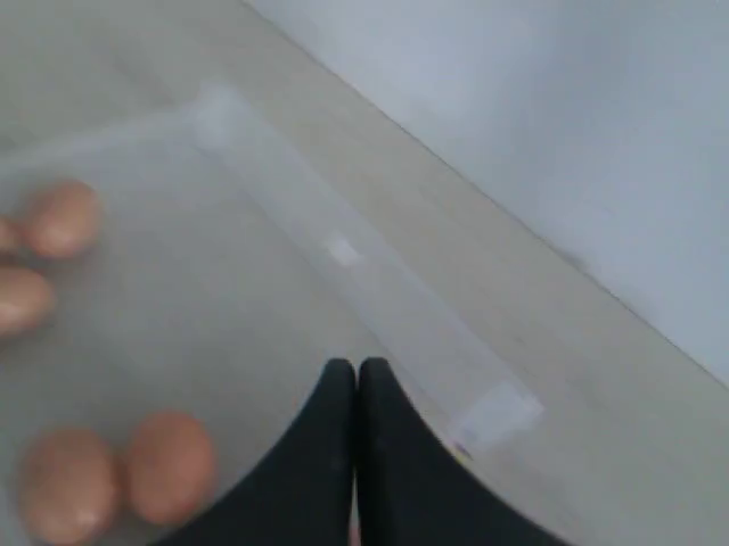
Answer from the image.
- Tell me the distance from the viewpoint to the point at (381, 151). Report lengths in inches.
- 22.2 inches
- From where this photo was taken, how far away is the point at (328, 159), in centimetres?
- 53.4 centimetres
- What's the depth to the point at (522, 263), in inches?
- 20.2 inches
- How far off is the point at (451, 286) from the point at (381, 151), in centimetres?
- 17.1 centimetres
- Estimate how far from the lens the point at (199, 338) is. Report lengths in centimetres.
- 36.8 centimetres
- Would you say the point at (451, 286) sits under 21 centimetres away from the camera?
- no
